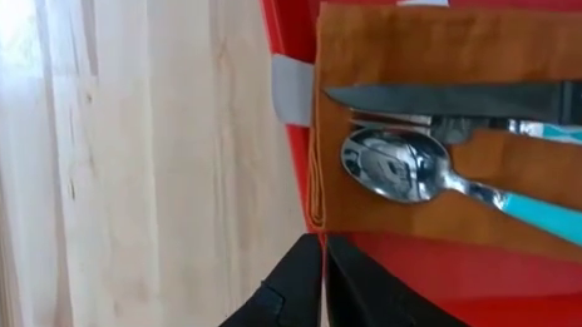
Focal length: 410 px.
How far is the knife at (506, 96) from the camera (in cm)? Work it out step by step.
Actual size ≈ 1.4 cm
Endpoints: (506, 84), (507, 118)
Size in pixels = √((507 - 506)² + (118 - 84)²) = 34 px
Distance = focal length · actual size / size in pixels = 410 · 1.4 / 34 = 16.9 cm
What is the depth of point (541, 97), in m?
0.17
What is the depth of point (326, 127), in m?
0.19
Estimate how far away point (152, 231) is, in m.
0.29
